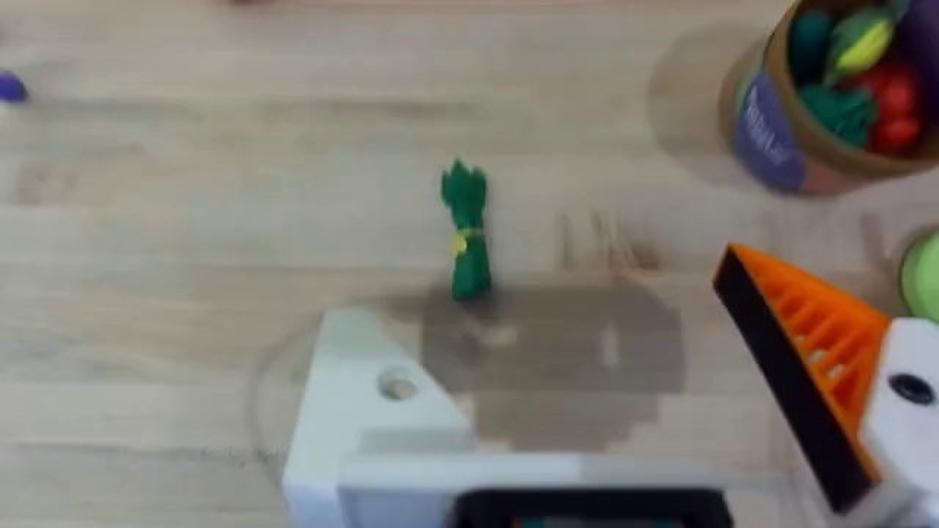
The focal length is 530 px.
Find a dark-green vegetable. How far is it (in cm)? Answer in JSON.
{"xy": [468, 232], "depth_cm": 40.5}
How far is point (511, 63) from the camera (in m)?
0.454
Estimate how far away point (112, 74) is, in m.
0.463
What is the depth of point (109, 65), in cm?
46.5
